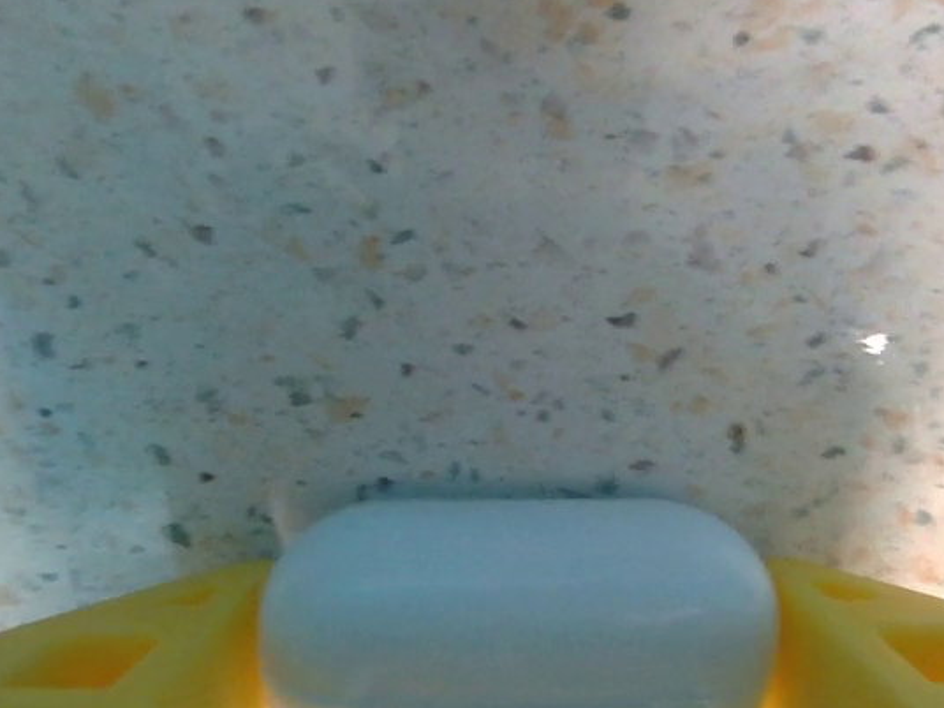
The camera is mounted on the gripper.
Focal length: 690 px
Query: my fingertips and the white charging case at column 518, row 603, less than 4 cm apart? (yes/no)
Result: yes
